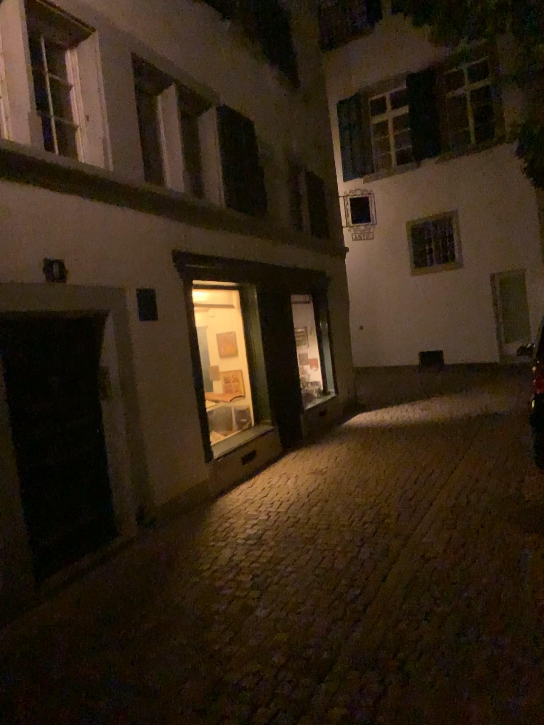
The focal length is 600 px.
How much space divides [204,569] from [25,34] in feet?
13.4

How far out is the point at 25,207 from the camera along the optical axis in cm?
405

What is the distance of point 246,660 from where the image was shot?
9.88ft

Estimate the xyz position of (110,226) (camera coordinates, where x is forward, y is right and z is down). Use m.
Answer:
(4.90, -1.30, -1.04)

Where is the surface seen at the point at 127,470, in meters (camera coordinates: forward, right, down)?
(4.99, -1.19, 0.96)

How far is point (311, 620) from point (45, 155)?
353 cm

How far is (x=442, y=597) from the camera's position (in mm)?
3436

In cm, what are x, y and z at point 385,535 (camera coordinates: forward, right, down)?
(450, 86, 135)

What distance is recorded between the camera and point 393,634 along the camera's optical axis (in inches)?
122

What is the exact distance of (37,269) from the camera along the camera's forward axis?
162 inches

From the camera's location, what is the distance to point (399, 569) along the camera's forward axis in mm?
3885

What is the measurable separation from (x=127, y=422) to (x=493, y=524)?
9.72ft

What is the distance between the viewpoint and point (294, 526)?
4832mm

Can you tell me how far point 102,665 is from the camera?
305cm

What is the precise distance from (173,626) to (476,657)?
1.64m

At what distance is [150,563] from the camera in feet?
14.3
